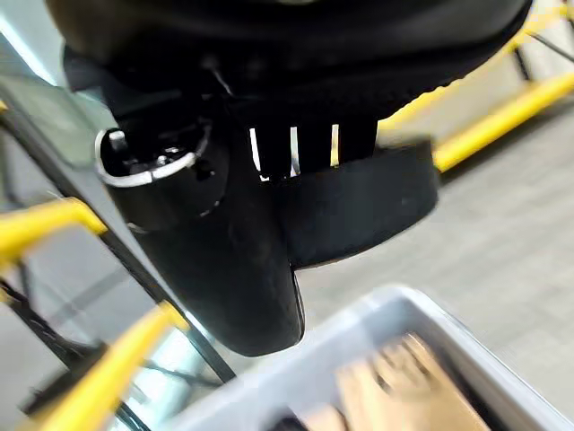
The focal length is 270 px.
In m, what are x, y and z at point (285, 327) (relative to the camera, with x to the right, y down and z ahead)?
(0.000, 0.032, 0.084)

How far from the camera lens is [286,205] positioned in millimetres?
79

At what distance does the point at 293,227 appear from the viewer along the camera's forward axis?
0.262 feet

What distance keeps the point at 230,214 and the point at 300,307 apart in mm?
52

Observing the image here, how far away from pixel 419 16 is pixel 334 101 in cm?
2.0

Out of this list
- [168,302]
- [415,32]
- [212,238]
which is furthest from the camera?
[168,302]

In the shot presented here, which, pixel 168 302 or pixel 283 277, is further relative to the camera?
pixel 168 302

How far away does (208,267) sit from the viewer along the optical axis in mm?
68

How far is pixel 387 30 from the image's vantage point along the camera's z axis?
0.04 metres

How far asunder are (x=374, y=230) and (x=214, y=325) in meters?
0.06

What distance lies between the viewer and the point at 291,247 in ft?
0.26

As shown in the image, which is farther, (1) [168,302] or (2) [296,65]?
(1) [168,302]

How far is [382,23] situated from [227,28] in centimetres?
2.4

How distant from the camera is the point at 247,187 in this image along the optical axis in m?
0.07

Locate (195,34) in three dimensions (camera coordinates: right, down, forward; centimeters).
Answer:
(-1.5, -3.0, 4.3)

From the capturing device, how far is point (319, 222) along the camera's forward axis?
0.08m

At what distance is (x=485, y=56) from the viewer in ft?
0.16

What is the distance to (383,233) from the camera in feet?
0.28

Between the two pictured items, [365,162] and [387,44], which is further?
[365,162]

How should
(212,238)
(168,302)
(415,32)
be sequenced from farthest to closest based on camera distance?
1. (168,302)
2. (212,238)
3. (415,32)

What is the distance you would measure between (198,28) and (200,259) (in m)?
0.05

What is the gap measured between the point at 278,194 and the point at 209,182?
24mm

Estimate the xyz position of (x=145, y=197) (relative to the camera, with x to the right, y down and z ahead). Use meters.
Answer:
(-0.030, -0.006, 0.058)
